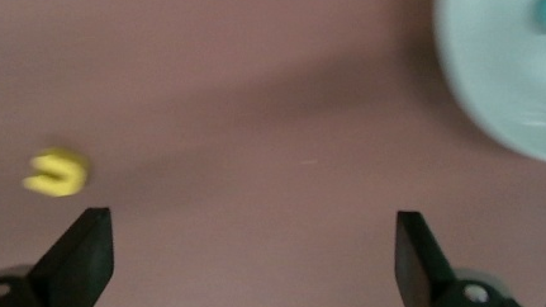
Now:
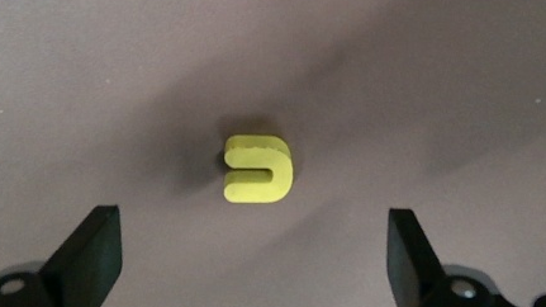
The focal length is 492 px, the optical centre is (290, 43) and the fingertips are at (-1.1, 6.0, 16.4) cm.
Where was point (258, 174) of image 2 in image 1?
[60, 175]
